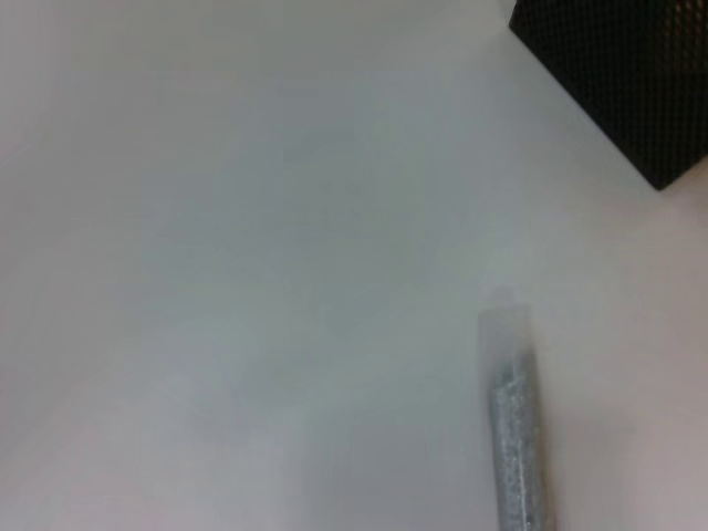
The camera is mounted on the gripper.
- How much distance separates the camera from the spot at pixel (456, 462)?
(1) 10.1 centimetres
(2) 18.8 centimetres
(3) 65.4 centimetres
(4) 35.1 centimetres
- (2)
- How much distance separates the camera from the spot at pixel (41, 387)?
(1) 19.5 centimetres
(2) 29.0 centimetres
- (1)
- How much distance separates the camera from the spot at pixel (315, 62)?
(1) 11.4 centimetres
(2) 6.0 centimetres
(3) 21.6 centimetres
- (3)
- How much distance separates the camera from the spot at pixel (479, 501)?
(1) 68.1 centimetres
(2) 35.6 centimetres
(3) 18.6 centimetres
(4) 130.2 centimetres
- (3)
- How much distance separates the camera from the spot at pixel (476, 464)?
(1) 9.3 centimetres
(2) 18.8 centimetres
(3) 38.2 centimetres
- (2)
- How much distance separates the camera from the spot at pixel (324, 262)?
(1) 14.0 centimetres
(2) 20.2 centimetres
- (2)
